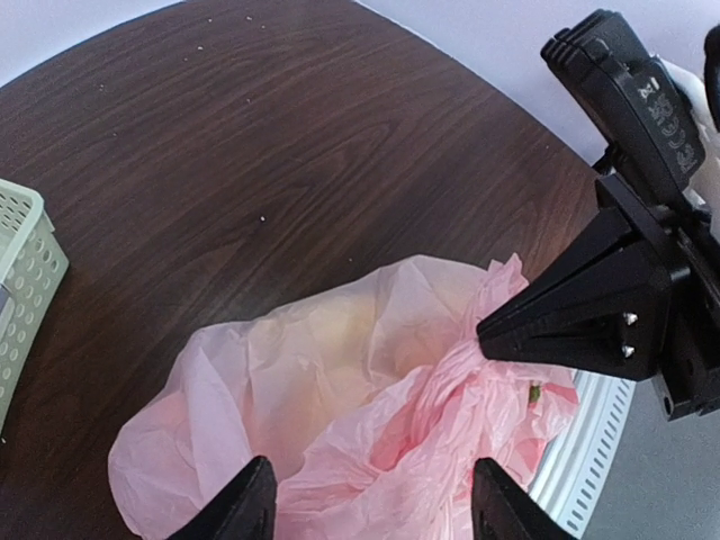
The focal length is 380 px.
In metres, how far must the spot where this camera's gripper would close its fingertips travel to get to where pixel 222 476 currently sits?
0.073

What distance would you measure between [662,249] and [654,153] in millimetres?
50

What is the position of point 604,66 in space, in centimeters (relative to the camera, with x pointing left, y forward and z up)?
(-5.3, 6.5, 4.8)

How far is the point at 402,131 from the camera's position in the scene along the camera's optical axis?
0.409 meters

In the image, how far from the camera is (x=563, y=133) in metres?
0.535

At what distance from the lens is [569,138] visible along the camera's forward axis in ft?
1.751

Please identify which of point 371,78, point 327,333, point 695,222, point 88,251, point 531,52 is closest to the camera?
point 695,222

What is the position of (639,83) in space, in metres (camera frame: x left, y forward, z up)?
(-0.062, 0.063, 0.045)

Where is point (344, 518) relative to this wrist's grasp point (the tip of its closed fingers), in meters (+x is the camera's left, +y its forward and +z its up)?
(0.010, 0.026, -0.033)

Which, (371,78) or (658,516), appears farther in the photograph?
(371,78)

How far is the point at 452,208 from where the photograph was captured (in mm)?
375

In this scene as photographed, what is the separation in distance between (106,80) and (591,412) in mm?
643

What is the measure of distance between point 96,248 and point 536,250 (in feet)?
1.397

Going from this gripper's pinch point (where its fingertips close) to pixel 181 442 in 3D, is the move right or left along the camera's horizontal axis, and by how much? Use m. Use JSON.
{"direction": "left", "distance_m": 0.086}

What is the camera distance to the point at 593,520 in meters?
0.262

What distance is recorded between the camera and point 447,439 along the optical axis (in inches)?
5.37

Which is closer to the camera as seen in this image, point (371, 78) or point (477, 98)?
point (371, 78)

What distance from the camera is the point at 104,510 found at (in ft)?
0.582

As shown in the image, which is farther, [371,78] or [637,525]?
[371,78]

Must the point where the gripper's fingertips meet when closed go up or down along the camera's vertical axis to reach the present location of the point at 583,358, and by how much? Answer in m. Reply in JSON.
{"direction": "up", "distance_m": 0.020}

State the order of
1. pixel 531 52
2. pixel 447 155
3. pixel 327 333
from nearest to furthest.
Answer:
pixel 327 333, pixel 447 155, pixel 531 52

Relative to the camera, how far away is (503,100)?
1.704 feet

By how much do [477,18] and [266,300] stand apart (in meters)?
0.560

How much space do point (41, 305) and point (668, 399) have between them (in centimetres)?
37.6

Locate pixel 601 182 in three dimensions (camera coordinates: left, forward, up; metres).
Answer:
(-0.103, 0.143, 0.044)

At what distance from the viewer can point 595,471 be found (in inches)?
11.19

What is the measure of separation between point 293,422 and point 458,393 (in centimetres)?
8.7
